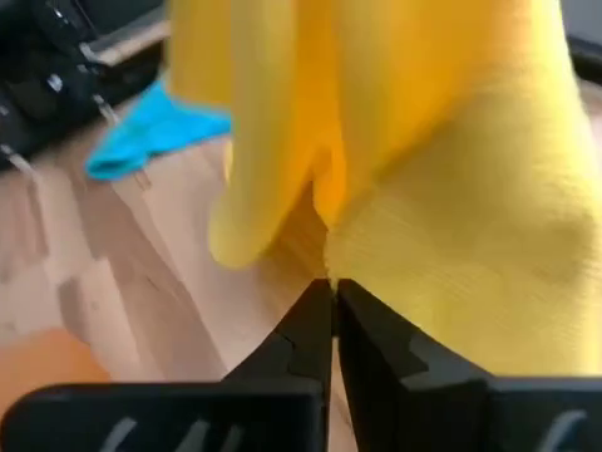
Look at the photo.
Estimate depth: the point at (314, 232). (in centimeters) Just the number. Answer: 27.6
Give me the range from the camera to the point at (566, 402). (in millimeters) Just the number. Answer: 35
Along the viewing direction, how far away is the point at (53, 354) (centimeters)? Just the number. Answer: 18.0
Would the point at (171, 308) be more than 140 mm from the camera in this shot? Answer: yes
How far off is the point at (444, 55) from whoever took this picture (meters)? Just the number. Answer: 0.113
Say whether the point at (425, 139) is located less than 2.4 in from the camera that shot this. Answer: no
